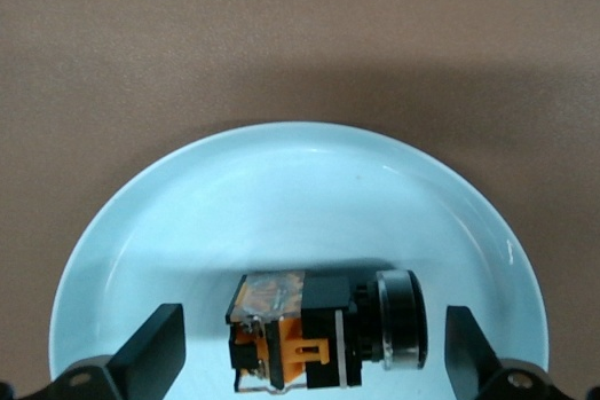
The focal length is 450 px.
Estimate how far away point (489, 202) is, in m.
0.176
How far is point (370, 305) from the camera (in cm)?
15.6
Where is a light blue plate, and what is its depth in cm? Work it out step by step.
Location: (276, 196)
Opposite edges: (63, 277), (534, 277)
Span in the image = 534 - 63 = 471 px
True span: about 17.1 cm
Depth = focal length * true span / span in the image = 450 * 17.1 / 471 = 16.3 cm
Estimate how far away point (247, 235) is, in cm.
17.0
